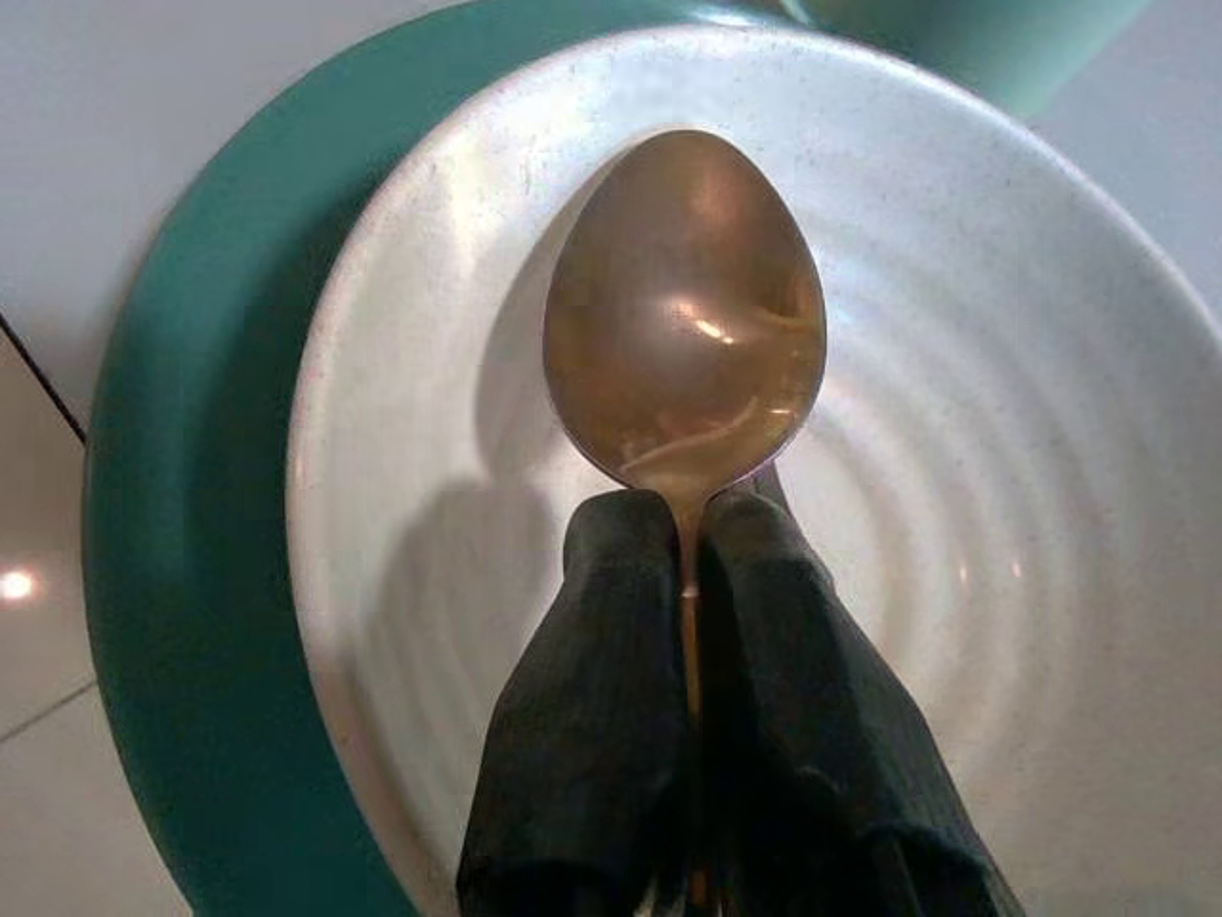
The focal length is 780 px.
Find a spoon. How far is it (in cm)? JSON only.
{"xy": [684, 333], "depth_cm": 11.5}
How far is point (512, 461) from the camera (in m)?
0.133
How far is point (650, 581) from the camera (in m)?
0.076
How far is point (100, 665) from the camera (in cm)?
10.8
